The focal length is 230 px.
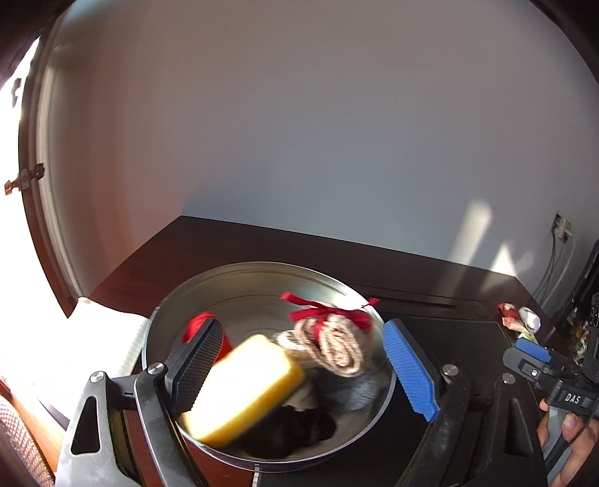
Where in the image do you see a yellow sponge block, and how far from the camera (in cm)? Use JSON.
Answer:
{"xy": [247, 390], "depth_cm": 16.4}

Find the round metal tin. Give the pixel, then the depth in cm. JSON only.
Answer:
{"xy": [262, 279], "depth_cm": 33.3}

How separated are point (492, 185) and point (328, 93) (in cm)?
51.1

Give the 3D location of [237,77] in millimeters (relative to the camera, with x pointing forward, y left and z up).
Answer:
(400, 148, 418)

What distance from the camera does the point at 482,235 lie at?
1.764ft

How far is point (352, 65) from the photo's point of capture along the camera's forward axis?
0.369 meters

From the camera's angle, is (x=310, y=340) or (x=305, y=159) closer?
(x=310, y=340)

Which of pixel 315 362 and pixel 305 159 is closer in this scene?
pixel 315 362

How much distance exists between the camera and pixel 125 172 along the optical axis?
1.742 feet

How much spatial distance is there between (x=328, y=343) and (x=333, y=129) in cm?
45.1

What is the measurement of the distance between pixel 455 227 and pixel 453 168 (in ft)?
0.554

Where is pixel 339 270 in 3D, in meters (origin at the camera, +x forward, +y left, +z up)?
(0.471, -0.080, -0.028)

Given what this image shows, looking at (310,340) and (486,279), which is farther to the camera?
(486,279)

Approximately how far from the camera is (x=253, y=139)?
0.481 meters

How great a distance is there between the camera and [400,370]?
8.5 cm

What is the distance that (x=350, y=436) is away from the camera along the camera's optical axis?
16.4cm

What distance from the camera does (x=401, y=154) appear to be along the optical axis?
467 millimetres

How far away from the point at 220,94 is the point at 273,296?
47.8 cm

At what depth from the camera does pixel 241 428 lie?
141mm
